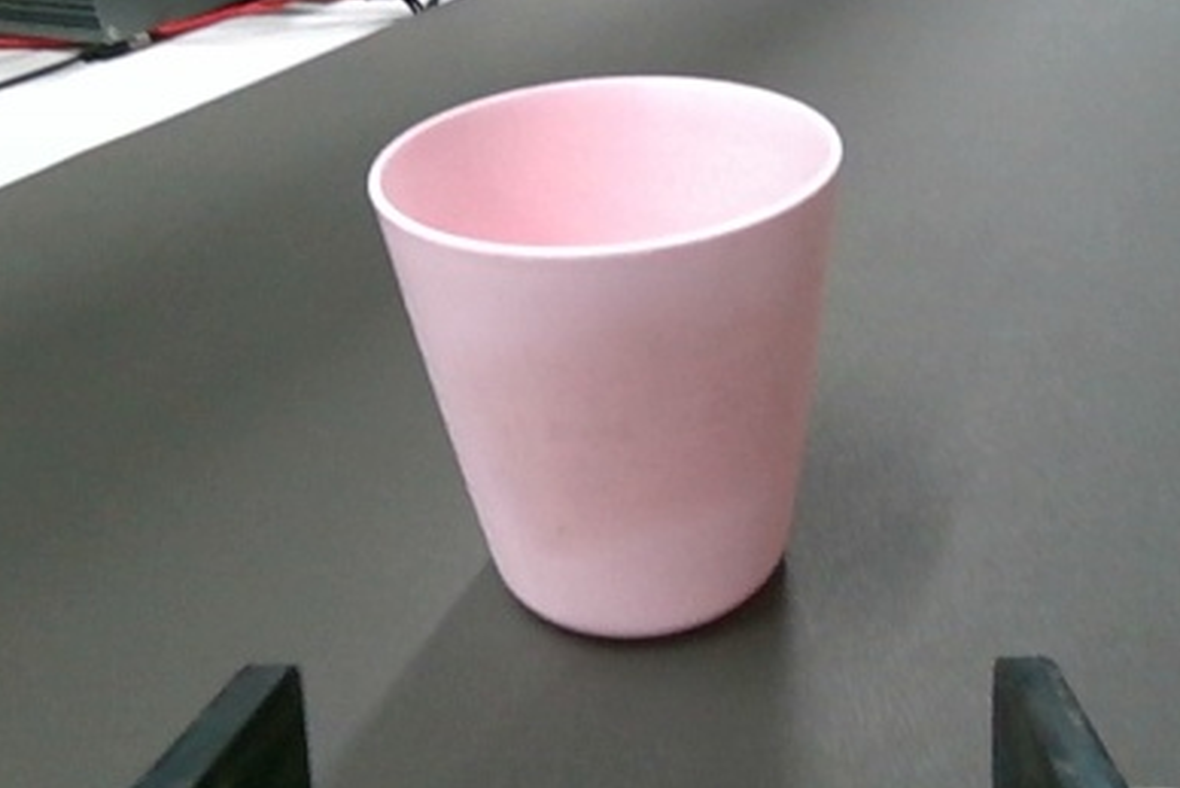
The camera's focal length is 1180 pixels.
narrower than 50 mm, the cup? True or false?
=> false
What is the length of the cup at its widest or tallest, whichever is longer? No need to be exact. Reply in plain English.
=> My estimate is 101 mm.
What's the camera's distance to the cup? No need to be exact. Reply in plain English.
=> Maybe 168 mm.
